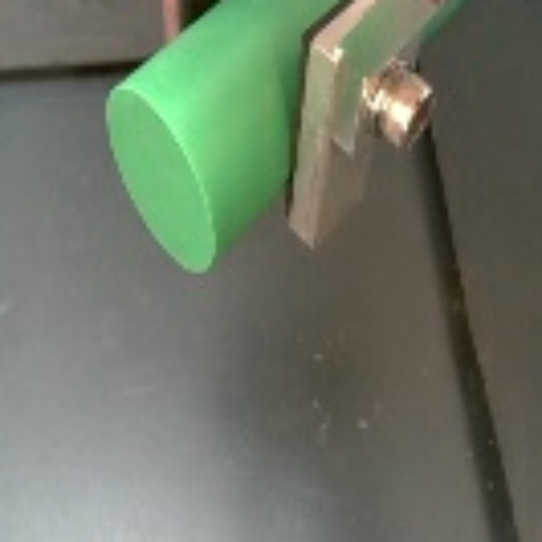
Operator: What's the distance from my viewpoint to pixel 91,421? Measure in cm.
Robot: 22.2 cm from the camera.
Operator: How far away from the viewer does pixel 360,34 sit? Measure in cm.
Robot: Its depth is about 11.7 cm.
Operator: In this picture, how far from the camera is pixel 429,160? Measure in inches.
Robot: It's about 10.6 in away.
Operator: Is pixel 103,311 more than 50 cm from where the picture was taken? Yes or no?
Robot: no
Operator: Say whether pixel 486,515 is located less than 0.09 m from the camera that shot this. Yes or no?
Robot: no
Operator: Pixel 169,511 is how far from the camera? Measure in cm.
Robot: It's roughly 21.1 cm from the lens.
